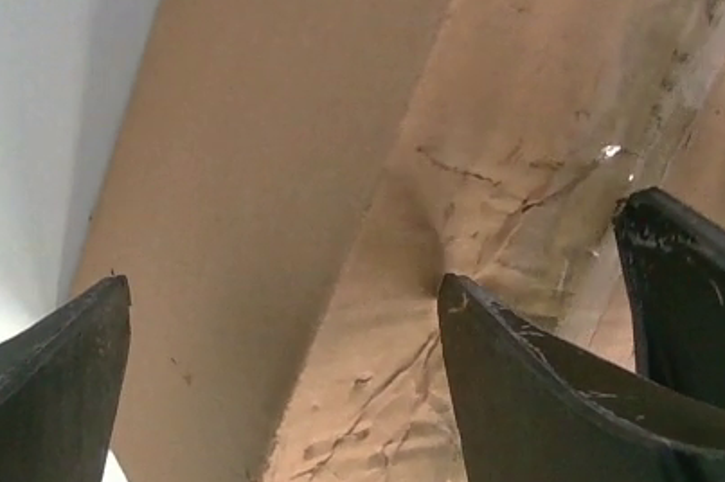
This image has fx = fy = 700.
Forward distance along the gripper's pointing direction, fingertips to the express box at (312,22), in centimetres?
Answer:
3.3
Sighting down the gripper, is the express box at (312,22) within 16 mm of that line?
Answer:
no
